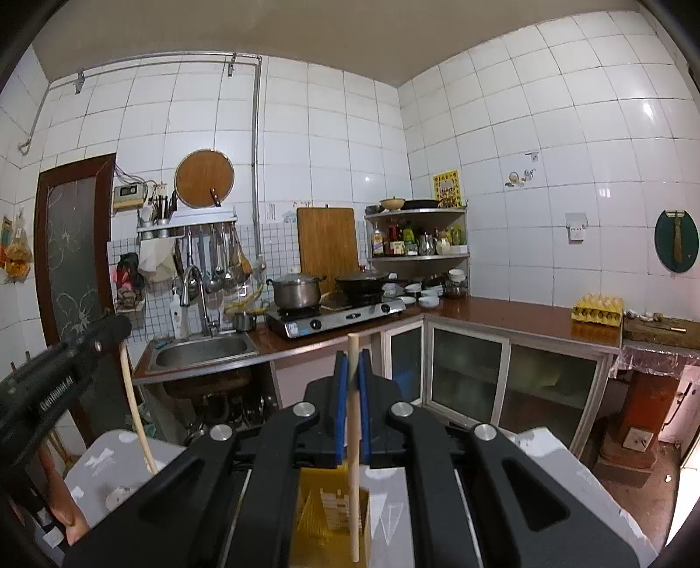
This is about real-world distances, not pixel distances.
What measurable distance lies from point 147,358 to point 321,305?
38.16 inches

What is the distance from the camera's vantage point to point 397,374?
4.852 feet

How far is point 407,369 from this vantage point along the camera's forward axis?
1517 millimetres

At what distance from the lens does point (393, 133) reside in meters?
2.079

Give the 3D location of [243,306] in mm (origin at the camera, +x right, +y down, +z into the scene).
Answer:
(-623, 111, 1468)

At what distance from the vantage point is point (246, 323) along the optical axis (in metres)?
1.407

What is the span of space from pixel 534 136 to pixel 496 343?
1.308 m

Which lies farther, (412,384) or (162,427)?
(412,384)

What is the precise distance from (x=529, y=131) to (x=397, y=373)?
1747mm

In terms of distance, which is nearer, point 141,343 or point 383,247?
point 141,343

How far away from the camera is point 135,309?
103.0 cm

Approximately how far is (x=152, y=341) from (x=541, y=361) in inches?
78.62

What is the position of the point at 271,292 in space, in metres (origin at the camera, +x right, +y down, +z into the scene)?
(-0.491, 0.037, 1.608)

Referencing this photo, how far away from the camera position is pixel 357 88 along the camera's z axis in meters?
1.848

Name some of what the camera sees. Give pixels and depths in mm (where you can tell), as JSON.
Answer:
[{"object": "gas stove", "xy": [337, 315], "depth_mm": 1308}, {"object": "brown door", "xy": [70, 249]}, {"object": "egg tray", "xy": [597, 308]}, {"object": "sink", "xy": [201, 350], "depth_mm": 1104}, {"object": "grey patterned table", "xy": [110, 472]}, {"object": "kitchen counter", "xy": [516, 310], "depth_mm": 1343}]

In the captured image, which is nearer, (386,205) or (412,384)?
(412,384)

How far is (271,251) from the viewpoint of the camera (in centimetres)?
160.1

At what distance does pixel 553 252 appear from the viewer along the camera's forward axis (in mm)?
1289
